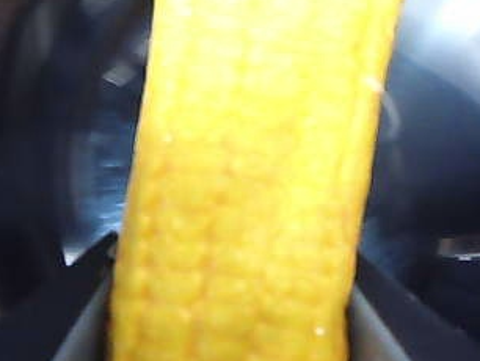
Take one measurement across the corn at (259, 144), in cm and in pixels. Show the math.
Actual size ≈ 3.3 cm
Edges: (138, 125), (371, 162)
Apparent size = √((371 - 138)² + (162 - 125)²) = 236 px
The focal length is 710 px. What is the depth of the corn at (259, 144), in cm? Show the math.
Depth = focal length · actual size / apparent size = 710 · 3.3 / 236 = 9.9 cm
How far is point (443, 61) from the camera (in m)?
0.19
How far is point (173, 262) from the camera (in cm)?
9.5
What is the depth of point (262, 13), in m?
0.10
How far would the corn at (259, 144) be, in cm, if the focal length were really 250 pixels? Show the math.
Depth = focal length · actual size / apparent size = 250 · 3.3 / 236 = 3.5 cm
